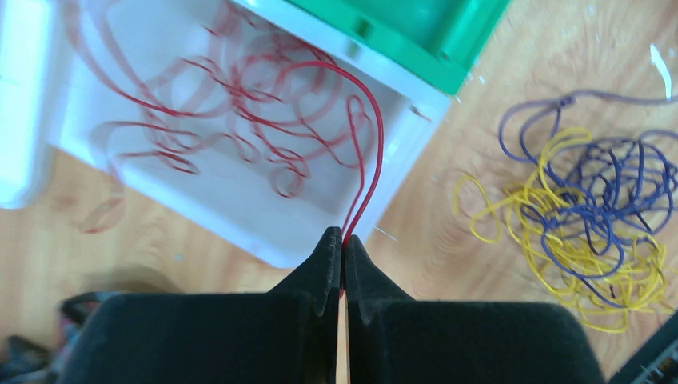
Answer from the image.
Find the depth of the white tray at (x=208, y=201). Report lengths in inches. Leave out the unit.
7.8
Find the depth of point (x=650, y=154). Report lengths in inches. Leave out the unit.
8.5
Find the depth of point (x=321, y=159). Report lengths in inches. Leave out the unit.
9.5
